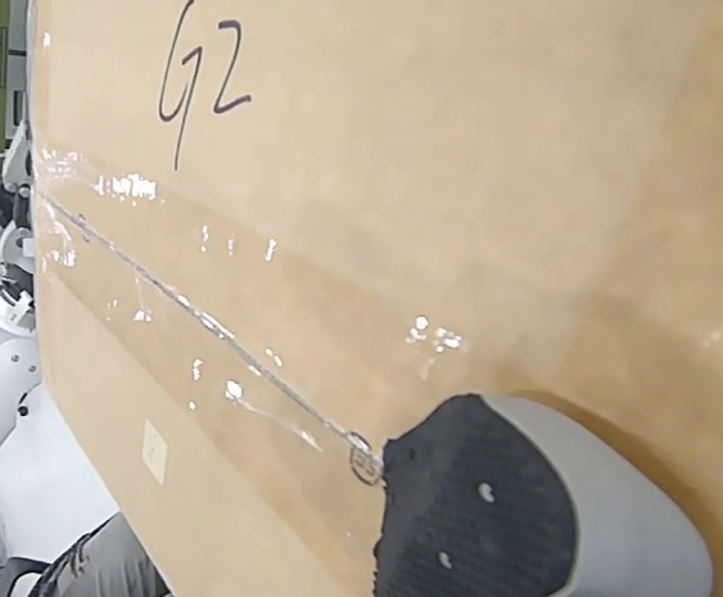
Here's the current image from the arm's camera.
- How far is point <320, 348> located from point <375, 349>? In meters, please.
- 0.019 m
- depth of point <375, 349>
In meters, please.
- 0.133 m
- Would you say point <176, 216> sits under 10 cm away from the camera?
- nope
